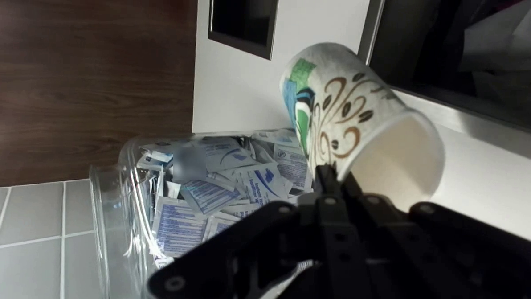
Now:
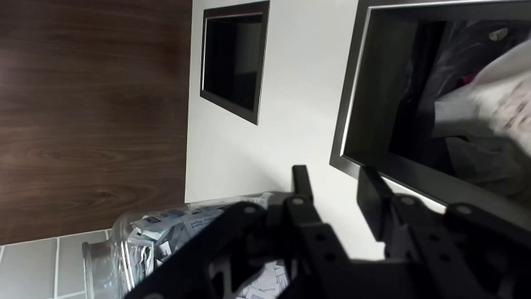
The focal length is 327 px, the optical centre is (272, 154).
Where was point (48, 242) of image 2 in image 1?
[55, 186]
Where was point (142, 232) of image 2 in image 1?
[152, 155]
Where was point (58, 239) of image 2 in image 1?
[64, 183]
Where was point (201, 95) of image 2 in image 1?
[209, 36]
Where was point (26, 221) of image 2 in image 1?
[32, 163]
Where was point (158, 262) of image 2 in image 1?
[169, 184]
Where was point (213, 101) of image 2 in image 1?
[222, 41]
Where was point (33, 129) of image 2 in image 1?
[35, 66]
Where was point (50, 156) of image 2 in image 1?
[54, 97]
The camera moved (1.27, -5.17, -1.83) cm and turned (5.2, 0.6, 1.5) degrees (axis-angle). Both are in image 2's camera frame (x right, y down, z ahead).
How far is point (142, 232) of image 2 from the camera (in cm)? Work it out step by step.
Same point in image 1: (152, 155)
Lens distortion: small
With the camera's turn undone = (152, 155) rotated by (-5.2, -0.6, -1.5) degrees = (148, 188)
Disparity in y = 188 - 232 = -44 px
Pixels from centre = 188 - 154 = 34 px
Depth = (focal length * move down - pixels from centre * move ahead) / disparity = (327 * (-5.17) - 34 * (-1.83)) / (-44) = (-1690.59 - (-62.22)) / (-44) = -1628.37 / (-44) = 37.0 cm
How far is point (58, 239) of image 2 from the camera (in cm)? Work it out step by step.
Same point in image 1: (64, 183)
Lens distortion: small
With the camera's turn undone = (64, 183) rotated by (-5.2, -0.6, -1.5) degrees = (58, 219)
Disparity in y = 219 - 239 = -20 px
Pixels from centre = 219 - 154 = 65 px
Depth = (focal length * move down - pixels from centre * move ahead) / disparity = (327 * (-5.17) - 65 * (-1.83)) / (-20) = (-1690.59 - (-118.95)) / (-20) = -1571.64 / (-20) = 78.6 cm
